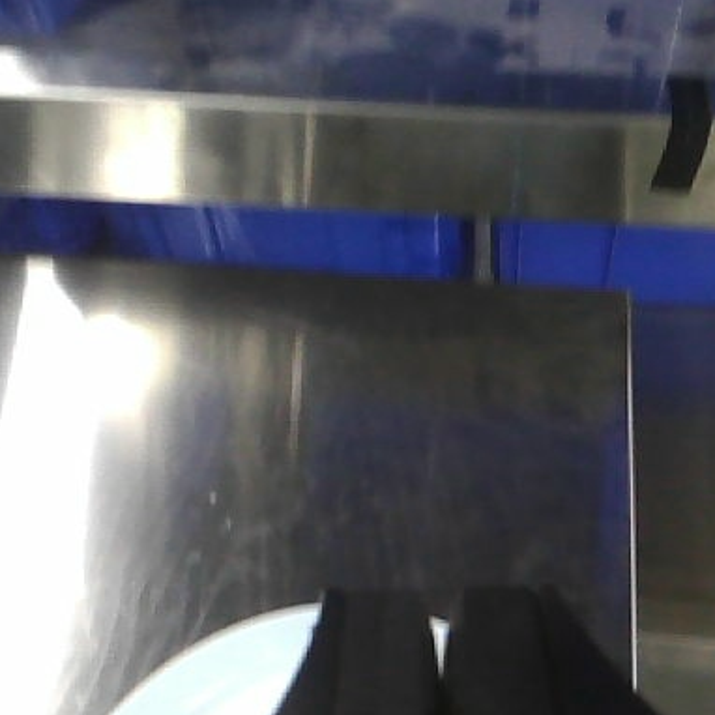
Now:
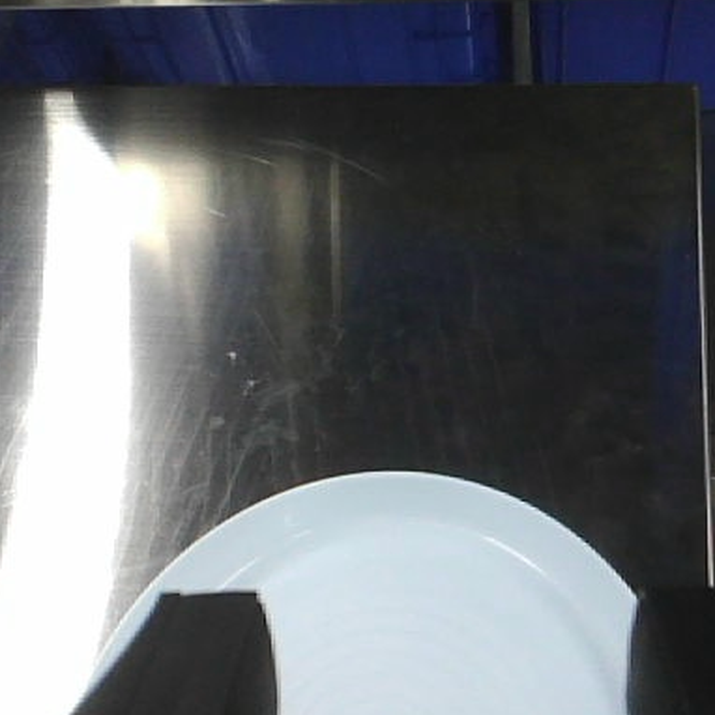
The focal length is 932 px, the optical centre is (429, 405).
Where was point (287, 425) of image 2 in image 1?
[259, 562]
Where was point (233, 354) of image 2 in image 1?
[213, 496]
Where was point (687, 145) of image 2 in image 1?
[621, 335]
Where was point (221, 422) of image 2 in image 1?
[199, 556]
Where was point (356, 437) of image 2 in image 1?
[321, 576]
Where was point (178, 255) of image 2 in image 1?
[162, 407]
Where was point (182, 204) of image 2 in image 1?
[176, 363]
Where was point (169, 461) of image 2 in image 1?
[148, 592]
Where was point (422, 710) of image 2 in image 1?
out of view
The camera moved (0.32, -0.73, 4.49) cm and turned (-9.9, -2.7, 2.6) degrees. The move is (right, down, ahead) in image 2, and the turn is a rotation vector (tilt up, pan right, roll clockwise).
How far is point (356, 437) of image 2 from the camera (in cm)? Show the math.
In image 1: (321, 576)
Lens distortion: small
Corrected for the turn = (321, 576) rotated by (9.9, 2.7, -2.6) degrees = (371, 416)
Parallax in y = 416 − 437 = -21 px
Pixels from centre = 416 − 405 = 11 px
Depth = (focal length × move down − pixels from centre × move ahead) ÷ parallax = (932 × (-0.73) − 11 × 4.49) ÷ (-21) = (-680.36 − 49.39) ÷ (-21) = -729.75 ÷ (-21) = 34.8 cm
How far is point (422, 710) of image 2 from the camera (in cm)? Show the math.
In image 1: out of view, so can't triangulate
Depth ≈ 28.4 cm
